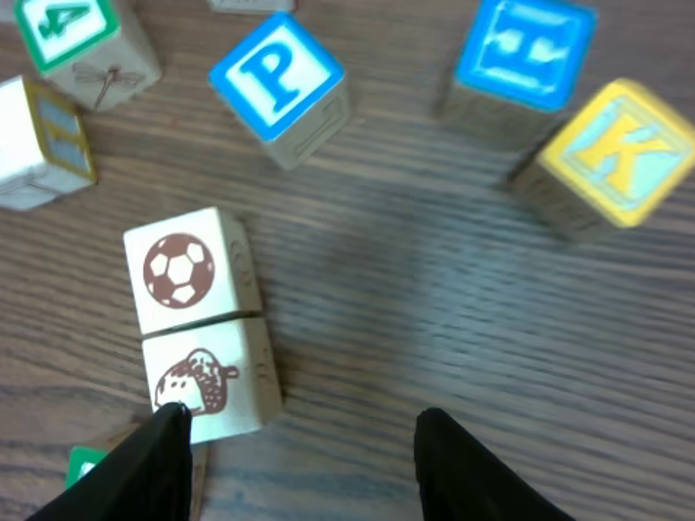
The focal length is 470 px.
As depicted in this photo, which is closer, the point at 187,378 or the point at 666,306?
the point at 187,378

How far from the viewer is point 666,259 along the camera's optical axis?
15.1 centimetres

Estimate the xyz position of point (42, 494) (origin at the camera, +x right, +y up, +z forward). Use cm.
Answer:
(-10.5, -8.1, 15.4)

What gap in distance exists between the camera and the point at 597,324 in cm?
15.0

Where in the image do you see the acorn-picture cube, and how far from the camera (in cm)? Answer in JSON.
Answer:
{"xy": [213, 379], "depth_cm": 12.5}

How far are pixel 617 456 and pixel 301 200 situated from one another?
0.126 m

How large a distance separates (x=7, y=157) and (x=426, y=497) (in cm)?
14.9

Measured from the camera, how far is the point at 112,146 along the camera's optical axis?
0.167m

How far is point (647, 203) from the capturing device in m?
0.124

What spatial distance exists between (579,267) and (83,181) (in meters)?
0.169

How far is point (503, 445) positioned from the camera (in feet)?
0.483

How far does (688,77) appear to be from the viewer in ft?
0.514

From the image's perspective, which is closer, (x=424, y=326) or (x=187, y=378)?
(x=187, y=378)

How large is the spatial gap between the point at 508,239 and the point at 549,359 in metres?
0.039

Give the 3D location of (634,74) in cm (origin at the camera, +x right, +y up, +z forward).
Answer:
(9.3, 6.1, 15.8)

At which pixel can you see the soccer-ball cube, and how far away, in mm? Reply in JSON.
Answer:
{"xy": [180, 268], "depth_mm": 129}

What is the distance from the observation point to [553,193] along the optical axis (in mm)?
136

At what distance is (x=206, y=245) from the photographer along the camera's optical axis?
12.9cm

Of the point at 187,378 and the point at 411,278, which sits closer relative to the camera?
the point at 187,378
